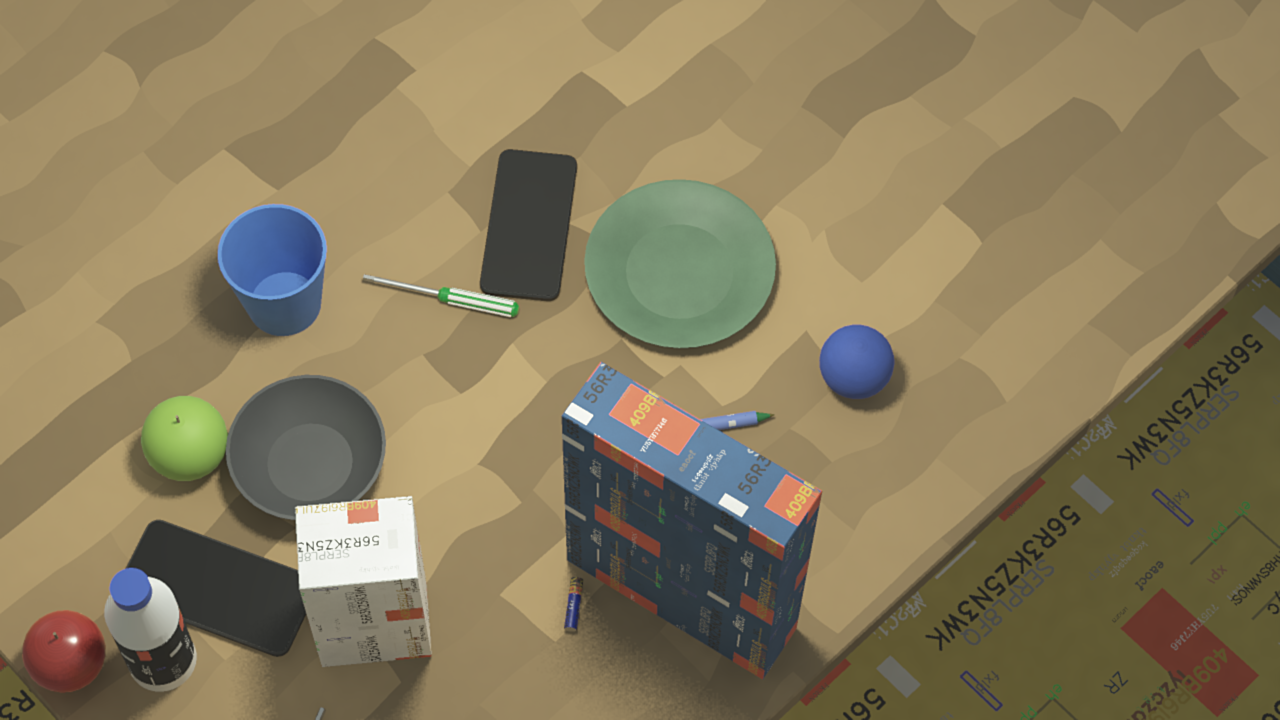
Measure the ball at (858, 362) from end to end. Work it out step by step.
True size: about 6.1 cm
Edges: (819, 362), (893, 362)
Size in the image = 893 - 819 = 74 px
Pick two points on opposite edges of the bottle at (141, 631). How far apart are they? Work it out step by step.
True size: about 5.3 cm
Edges: (116, 643), (181, 615)
Size in the image = sqrt((181 - 116)^2 + (643 - 615)^2) = 71 px
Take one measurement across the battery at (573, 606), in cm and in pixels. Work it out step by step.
True size: about 4.4 cm
Edges: (570, 630), (577, 577)
Size in the image = sqrt((577 - 570)^2 + (630 - 577)^2) = 53 px
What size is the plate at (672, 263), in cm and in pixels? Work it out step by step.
True size: about 16.4 cm
Edges: (585, 270), (774, 256)
Size in the image = sqrt((774 - 585)^2 + (270 - 256)^2) = 190 px
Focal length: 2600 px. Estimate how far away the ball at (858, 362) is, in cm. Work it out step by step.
Distance = focal length * true size / size in the image = 2600 * 6.1 / 74 = 214.3 cm
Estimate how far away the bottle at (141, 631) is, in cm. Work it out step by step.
Distance = focal length * true size / size in the image = 2600 * 5.3 / 71 = 194.1 cm
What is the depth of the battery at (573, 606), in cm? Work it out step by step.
Distance = focal length * true size / size in the image = 2600 * 4.4 / 53 = 215.8 cm
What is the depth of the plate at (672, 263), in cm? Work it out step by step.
Distance = focal length * true size / size in the image = 2600 * 16.4 / 190 = 224.4 cm
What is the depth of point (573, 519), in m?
2.047
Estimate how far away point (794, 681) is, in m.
2.093
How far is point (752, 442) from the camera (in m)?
2.186
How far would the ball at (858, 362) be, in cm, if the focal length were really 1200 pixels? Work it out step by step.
Distance = focal length * true size / size in the image = 1200 * 6.1 / 74 = 98.9 cm
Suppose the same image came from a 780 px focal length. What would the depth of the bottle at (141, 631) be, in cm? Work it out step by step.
Distance = focal length * true size / size in the image = 780 * 5.3 / 71 = 58.2 cm
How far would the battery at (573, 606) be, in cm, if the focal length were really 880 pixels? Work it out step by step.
Distance = focal length * true size / size in the image = 880 * 4.4 / 53 = 73.1 cm
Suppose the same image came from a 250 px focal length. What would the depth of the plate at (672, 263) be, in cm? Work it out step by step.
Distance = focal length * true size / size in the image = 250 * 16.4 / 190 = 21.6 cm
